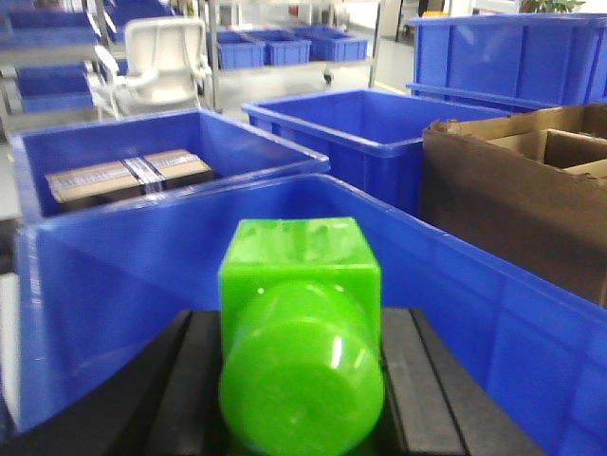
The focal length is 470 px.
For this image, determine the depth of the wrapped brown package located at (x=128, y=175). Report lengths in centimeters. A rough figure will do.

81 centimeters

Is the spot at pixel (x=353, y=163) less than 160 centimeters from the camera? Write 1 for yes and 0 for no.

1

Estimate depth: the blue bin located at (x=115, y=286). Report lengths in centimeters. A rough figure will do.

47 centimeters

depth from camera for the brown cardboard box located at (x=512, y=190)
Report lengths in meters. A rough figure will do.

0.55 meters

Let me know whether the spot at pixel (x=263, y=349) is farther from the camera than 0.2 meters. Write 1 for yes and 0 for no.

0

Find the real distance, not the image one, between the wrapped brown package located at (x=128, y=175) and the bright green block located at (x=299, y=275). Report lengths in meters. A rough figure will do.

0.78 meters

